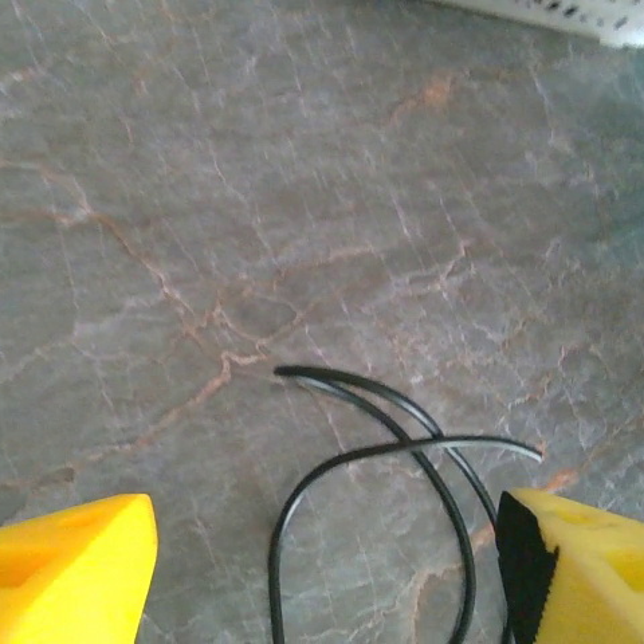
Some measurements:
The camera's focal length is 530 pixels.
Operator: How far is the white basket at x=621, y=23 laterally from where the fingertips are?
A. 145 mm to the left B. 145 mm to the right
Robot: B
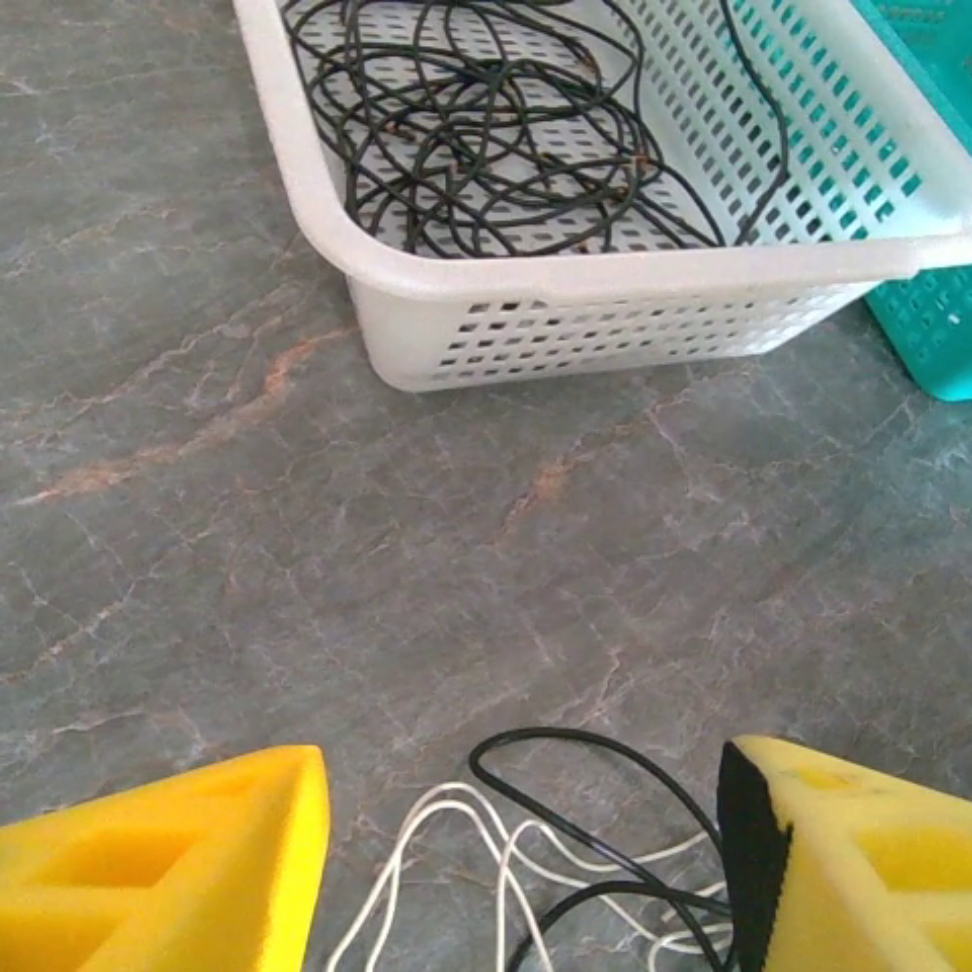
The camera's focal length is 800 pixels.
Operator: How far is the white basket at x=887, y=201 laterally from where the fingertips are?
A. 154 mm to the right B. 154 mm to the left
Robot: A
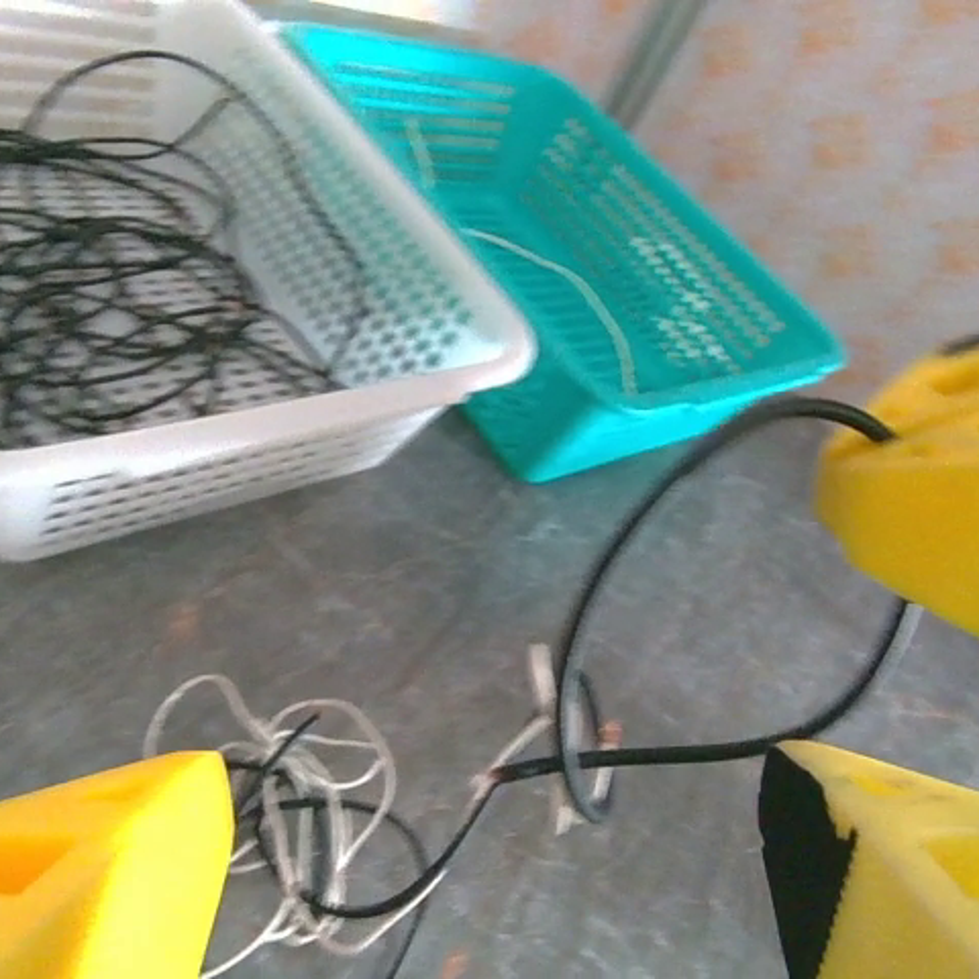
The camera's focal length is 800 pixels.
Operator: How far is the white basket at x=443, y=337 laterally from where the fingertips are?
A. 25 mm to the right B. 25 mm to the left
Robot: B
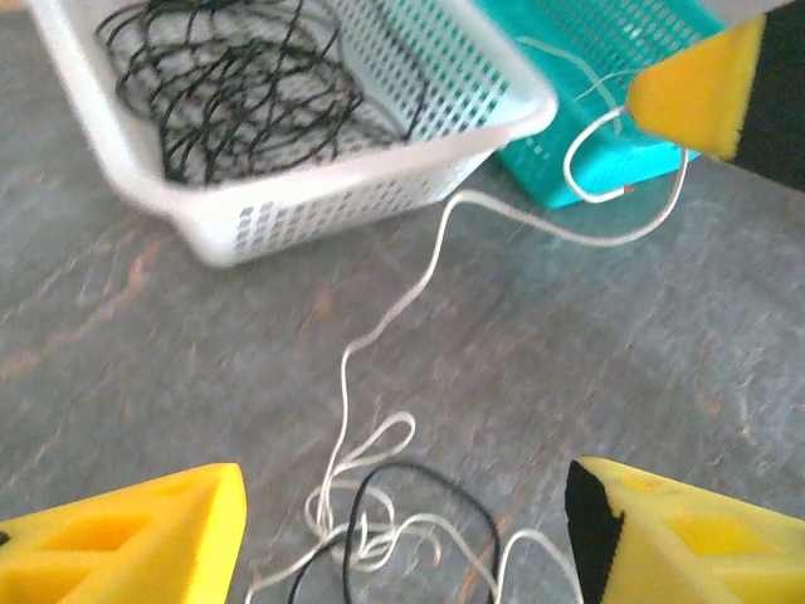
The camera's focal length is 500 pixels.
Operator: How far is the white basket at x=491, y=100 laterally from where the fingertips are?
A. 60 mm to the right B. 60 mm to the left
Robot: A
